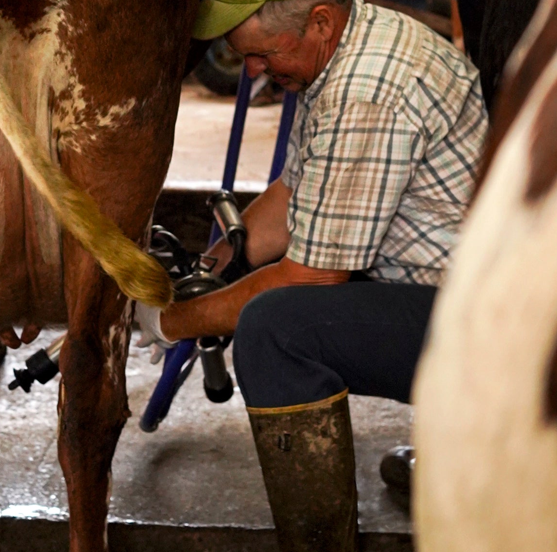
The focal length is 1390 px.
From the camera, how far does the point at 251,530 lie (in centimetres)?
274

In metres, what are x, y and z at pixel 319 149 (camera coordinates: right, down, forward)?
(0.07, -0.22, 2.44)

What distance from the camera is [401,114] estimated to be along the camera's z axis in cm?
245

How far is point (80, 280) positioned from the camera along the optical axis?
242 centimetres

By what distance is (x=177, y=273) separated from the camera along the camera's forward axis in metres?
2.90

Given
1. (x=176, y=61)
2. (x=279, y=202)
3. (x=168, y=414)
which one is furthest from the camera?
(x=168, y=414)

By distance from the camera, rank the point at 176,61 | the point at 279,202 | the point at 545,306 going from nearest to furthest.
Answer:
the point at 545,306
the point at 176,61
the point at 279,202

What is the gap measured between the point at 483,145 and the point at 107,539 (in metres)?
1.03

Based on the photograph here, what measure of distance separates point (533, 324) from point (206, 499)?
2.32 meters

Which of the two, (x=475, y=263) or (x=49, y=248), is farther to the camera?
(x=49, y=248)

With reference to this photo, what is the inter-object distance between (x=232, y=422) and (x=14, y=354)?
91cm

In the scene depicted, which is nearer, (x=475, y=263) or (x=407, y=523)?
(x=475, y=263)

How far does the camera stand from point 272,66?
8.61 ft

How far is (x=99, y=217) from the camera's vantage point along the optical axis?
6.38ft

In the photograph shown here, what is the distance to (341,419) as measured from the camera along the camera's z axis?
2.51m

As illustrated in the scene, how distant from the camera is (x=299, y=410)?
97.8 inches

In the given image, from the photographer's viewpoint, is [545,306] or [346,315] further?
[346,315]

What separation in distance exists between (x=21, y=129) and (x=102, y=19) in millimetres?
362

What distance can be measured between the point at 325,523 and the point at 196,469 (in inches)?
23.7

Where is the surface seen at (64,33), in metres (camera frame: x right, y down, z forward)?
(-0.35, -0.40, 2.28)

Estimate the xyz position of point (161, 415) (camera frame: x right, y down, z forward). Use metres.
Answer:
(-0.27, 0.32, 3.20)

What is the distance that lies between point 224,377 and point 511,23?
96 cm

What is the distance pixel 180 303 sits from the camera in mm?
2638
